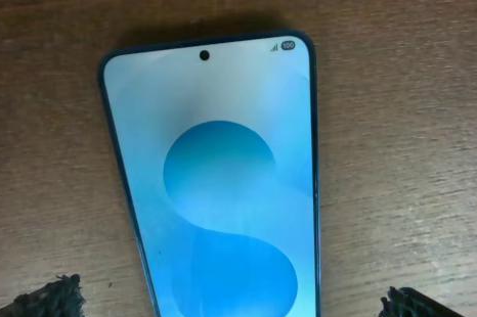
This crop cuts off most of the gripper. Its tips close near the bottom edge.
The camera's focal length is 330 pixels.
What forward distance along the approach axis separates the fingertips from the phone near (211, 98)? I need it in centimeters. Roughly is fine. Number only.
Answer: 5
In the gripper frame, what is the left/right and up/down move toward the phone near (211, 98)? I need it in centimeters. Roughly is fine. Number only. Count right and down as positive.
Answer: (-1, -5)
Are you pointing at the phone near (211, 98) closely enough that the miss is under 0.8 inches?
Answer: no
